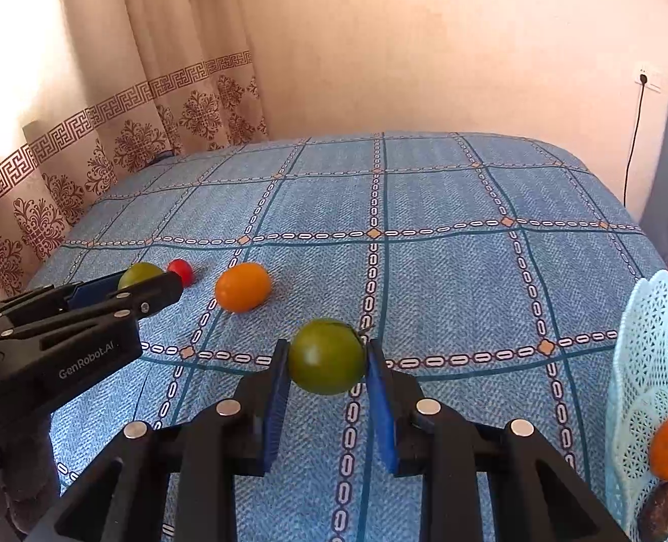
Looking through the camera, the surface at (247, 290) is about 8.9 in away.
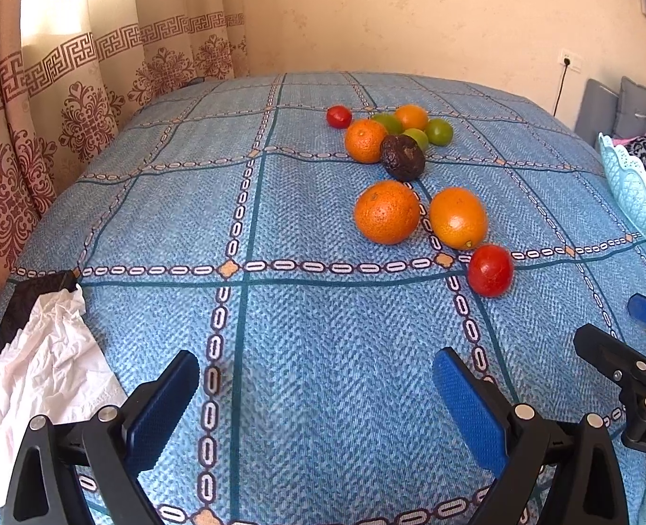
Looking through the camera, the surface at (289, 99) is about 13.9 in away.
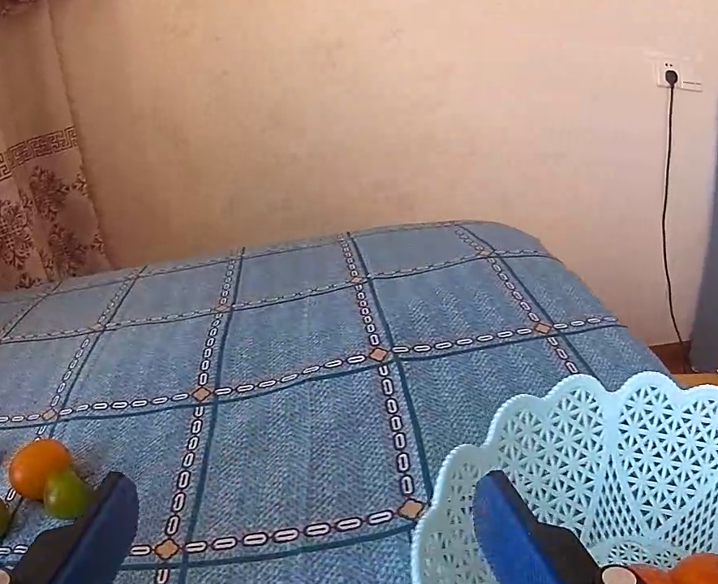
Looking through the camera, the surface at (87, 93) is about 42.1 in away.
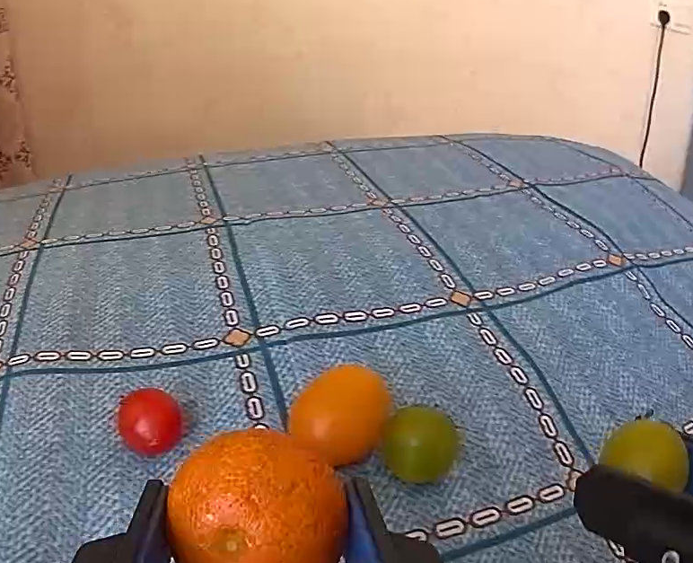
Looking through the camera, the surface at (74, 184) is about 18.0 in away.
